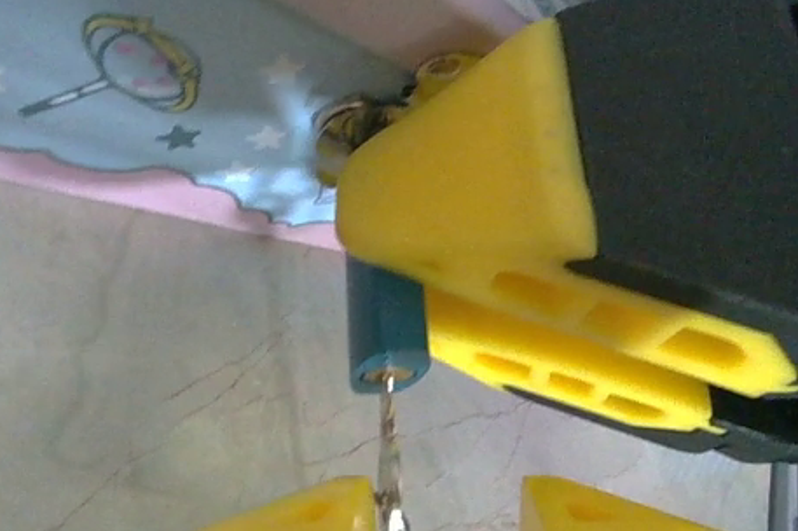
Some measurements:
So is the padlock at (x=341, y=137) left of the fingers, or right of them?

left

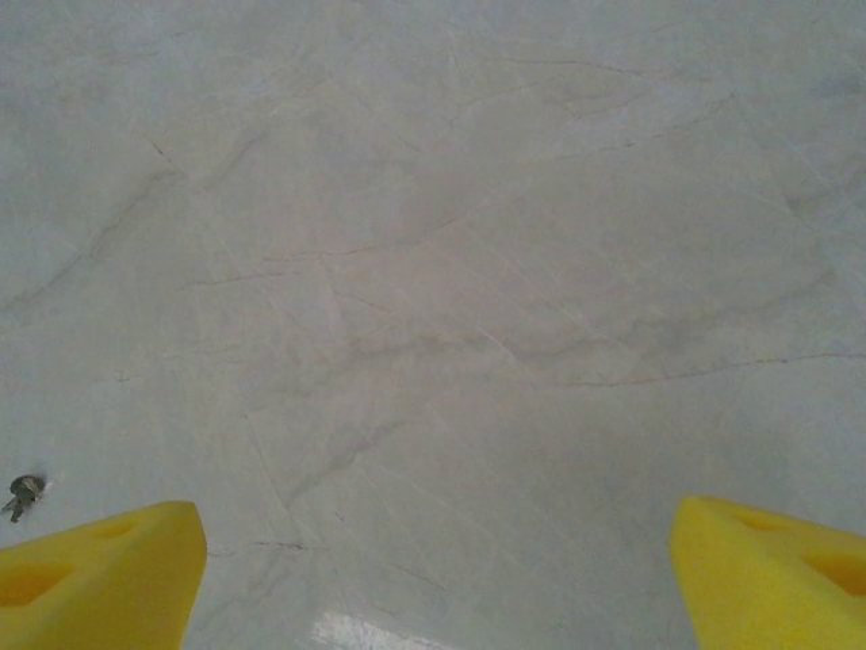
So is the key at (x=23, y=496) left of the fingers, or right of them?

left

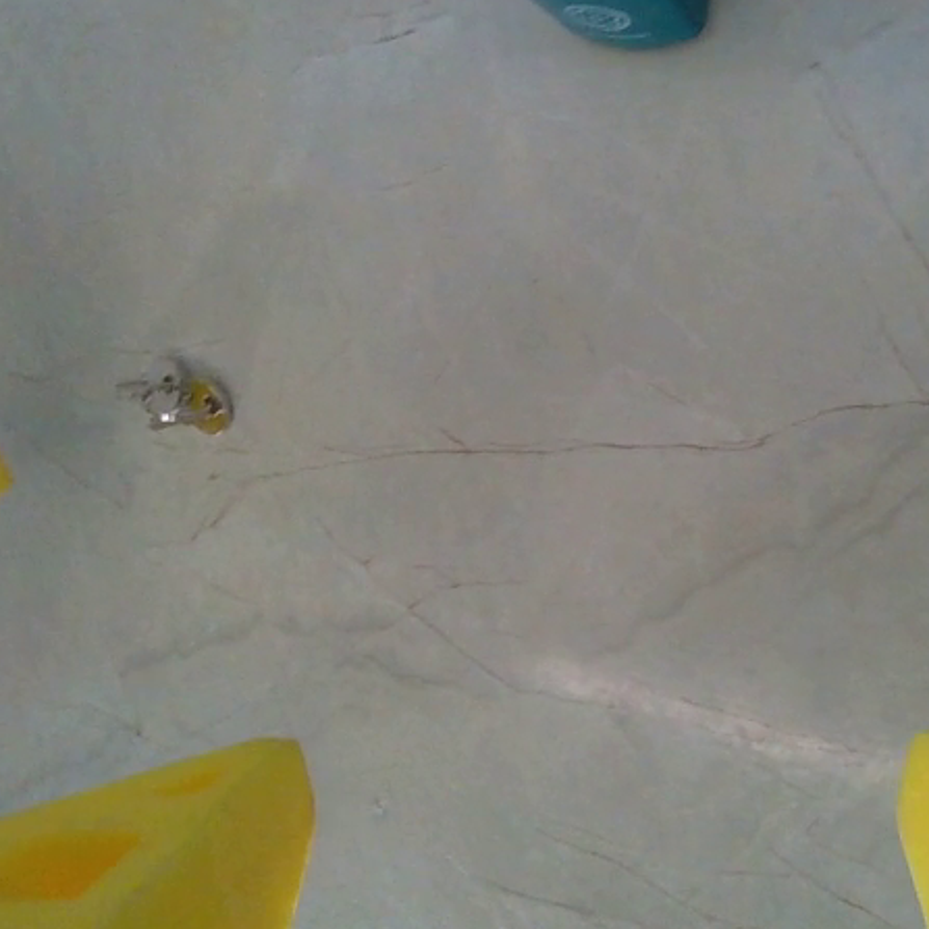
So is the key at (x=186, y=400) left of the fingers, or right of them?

left

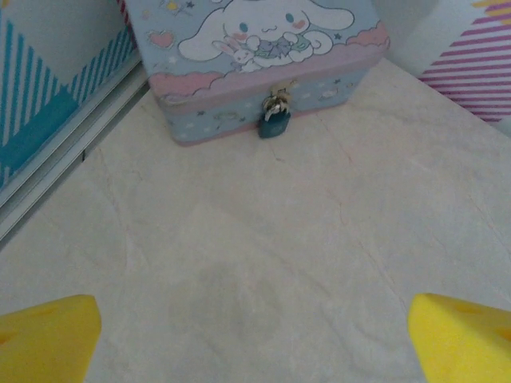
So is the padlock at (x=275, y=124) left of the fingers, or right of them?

right

